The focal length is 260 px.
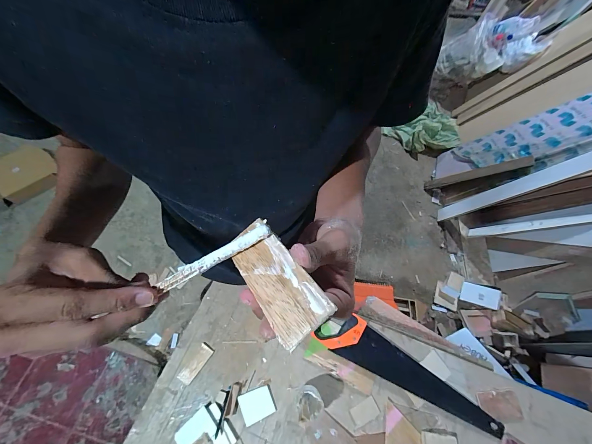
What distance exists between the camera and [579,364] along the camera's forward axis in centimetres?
112.7

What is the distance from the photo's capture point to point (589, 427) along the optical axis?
0.653m

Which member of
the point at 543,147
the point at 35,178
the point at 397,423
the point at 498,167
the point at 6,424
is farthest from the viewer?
the point at 35,178

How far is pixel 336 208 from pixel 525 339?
1.636 m

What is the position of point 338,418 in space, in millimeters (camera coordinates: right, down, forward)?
(102, 471, 615)

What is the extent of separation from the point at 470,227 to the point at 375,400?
4.664ft

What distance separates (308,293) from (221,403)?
62.2cm

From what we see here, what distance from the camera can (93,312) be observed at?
0.174 metres

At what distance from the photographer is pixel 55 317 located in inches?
6.59

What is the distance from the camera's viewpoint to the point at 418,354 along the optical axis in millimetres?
684

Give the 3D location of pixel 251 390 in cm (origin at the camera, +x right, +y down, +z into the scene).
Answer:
(-10.9, 41.4, 62.9)

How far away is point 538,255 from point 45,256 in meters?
1.930

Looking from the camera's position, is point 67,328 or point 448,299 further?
point 448,299

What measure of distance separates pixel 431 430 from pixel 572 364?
106.0 cm

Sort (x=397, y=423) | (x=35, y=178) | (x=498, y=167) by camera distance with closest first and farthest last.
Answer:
(x=397, y=423)
(x=498, y=167)
(x=35, y=178)

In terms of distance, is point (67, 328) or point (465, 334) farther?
point (465, 334)

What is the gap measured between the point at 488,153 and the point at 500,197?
288 mm

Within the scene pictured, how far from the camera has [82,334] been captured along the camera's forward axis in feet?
0.578

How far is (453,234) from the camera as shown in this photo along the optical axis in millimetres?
1602

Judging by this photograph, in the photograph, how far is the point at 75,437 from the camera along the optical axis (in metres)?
1.007

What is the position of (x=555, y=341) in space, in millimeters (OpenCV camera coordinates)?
(1256, 578, 1243)

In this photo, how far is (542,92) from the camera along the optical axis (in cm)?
141.7

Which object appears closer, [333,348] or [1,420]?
[333,348]
